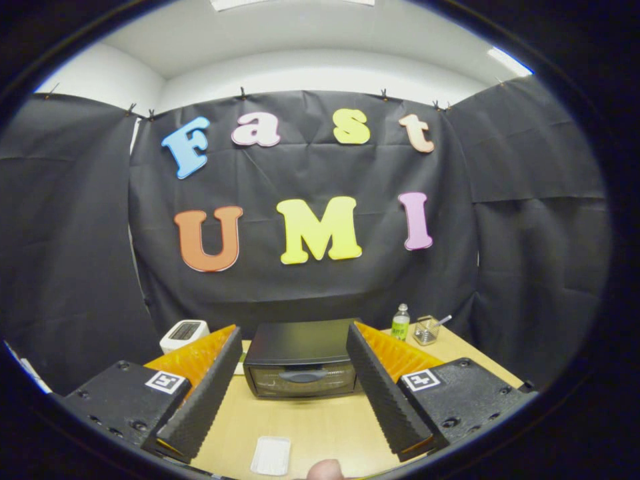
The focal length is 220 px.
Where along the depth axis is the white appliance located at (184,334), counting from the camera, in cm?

Its depth is about 53 centimeters.

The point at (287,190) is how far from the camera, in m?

Somewhere near 0.94 meters.

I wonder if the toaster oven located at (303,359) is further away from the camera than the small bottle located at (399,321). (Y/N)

N

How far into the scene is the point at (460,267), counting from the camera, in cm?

Roughly 104 centimeters from the viewpoint.

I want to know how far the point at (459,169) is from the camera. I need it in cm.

Looks like 108 centimeters.

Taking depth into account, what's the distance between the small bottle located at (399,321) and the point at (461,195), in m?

Just about 0.95 meters.

